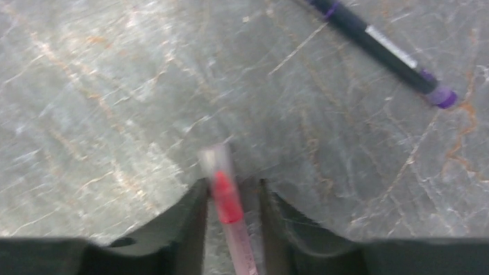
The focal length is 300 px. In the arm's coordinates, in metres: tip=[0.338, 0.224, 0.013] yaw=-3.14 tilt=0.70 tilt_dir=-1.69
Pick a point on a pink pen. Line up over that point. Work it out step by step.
Pink pen: pixel (215, 156)
Spot straight below the gripper: (233, 183)
Gap right in the picture ≈ -0.009 m
Gap up in the picture ≈ 0.013 m
Picture right, in the arm's axes = (cos(yaw), sin(yaw)) = (cos(-3.14), sin(-3.14)) = (-1.000, -0.002)
Picture up, in the arm's axes = (-sin(yaw), cos(yaw)) = (0.002, -1.000)
Move = gap right · picture right + gap up · picture up = -0.009 · (-1.000, -0.002) + 0.013 · (0.002, -1.000) = (0.009, -0.013) m
Target = tip + move = (0.338, 0.224) + (0.009, -0.013) = (0.347, 0.211) m
Length of the move = √(0.009² + (-0.013)²) = 0.016 m
Lined up before the move (within 0.02 m)? 0.016 < 0.02, so yes
